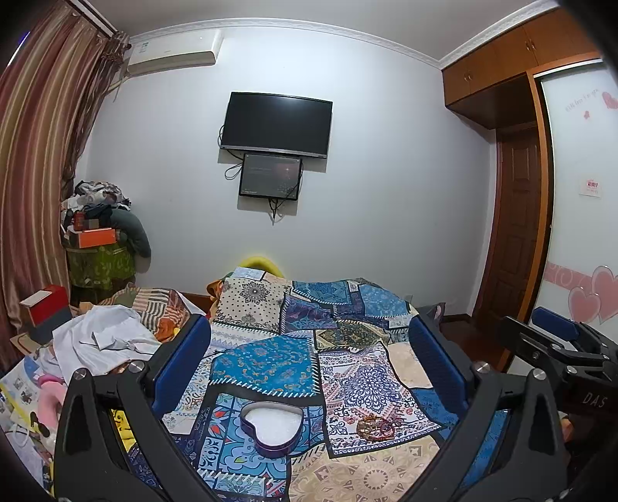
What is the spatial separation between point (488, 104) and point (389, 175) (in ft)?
3.735

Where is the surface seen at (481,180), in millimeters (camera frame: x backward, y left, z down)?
(-1791, -1654, -663)

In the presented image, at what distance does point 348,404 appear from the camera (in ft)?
1.077

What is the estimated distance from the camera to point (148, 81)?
4.146 feet

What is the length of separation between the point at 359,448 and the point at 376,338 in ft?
1.516

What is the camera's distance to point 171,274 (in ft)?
5.241

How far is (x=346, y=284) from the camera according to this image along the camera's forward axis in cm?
108.9

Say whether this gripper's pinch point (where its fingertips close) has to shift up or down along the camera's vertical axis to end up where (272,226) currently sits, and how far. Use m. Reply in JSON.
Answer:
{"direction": "up", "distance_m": 0.190}

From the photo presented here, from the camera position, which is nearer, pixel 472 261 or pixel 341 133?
pixel 341 133

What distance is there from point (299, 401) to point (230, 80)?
1.942 metres

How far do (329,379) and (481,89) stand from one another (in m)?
2.048

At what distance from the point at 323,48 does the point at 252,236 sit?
5.370 ft

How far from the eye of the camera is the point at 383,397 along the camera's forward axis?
33.9cm

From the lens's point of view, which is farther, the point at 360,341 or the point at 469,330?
the point at 469,330

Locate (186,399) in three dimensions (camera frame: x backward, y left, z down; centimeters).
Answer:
(-33.5, 23.2, 28.4)

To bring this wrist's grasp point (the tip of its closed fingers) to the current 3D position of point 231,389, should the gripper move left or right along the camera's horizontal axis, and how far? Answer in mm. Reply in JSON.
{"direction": "left", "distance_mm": 144}

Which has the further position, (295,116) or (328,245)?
(328,245)

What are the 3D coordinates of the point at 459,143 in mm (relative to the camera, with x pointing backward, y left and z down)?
(-1704, -1373, -965)

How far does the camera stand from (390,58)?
148.6cm

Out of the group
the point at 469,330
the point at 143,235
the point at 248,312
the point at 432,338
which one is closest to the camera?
the point at 432,338

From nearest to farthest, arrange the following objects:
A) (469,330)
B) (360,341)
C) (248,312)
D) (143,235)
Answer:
(360,341)
(248,312)
(143,235)
(469,330)

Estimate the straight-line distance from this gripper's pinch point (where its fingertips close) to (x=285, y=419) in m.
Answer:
0.289

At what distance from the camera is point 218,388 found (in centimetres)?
36.0

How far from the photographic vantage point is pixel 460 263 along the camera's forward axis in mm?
1915

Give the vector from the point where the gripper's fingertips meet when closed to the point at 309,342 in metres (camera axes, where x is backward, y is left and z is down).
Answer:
(-0.492, 0.000, 0.224)

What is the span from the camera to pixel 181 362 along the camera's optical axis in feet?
0.269

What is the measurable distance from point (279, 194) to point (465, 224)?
166.7cm
